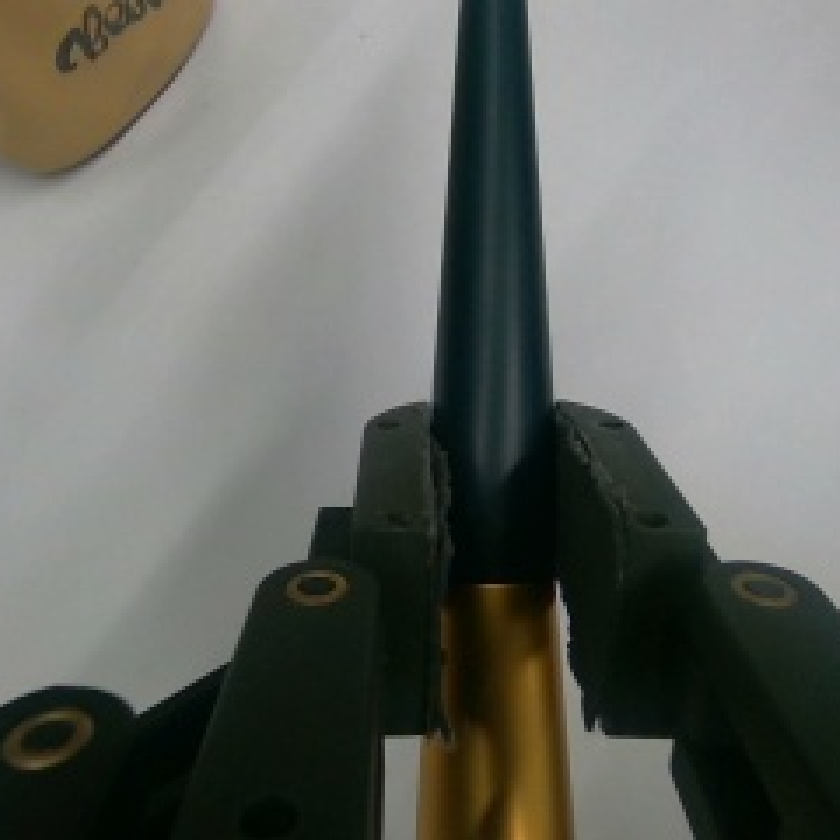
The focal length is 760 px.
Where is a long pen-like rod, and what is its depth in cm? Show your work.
Pixel: (491, 393)
Opposite edges: (442, 292), (544, 292)
Apparent size = 544 − 442 = 102 px
Real size ≈ 1.2 cm
Depth = focal length × real size / apparent size = 760 × 1.2 / 102 = 8.9 cm
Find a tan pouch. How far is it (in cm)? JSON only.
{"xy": [26, 78], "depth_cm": 16.2}
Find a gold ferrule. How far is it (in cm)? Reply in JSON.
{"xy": [495, 778], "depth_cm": 7.7}
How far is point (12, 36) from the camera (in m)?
0.153
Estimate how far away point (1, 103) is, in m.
0.165
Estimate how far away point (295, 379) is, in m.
0.183
